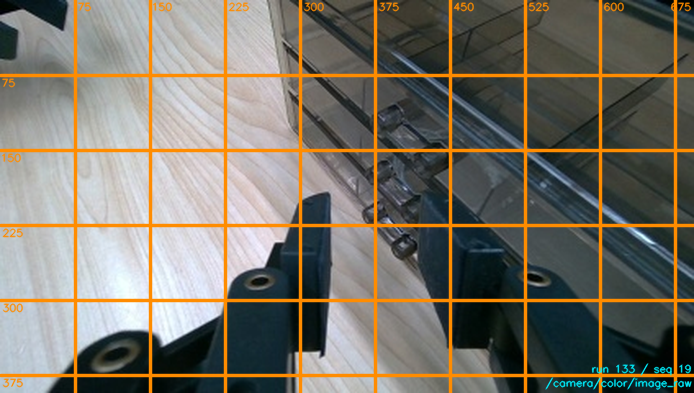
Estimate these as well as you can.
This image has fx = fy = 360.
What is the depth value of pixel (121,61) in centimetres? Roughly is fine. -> about 31 cm
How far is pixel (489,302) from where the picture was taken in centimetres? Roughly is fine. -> about 7 cm
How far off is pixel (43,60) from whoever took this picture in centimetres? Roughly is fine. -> about 31 cm
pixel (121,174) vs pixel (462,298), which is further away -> pixel (121,174)
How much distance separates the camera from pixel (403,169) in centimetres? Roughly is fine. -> about 16 cm
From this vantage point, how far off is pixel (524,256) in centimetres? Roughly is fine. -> about 12 cm
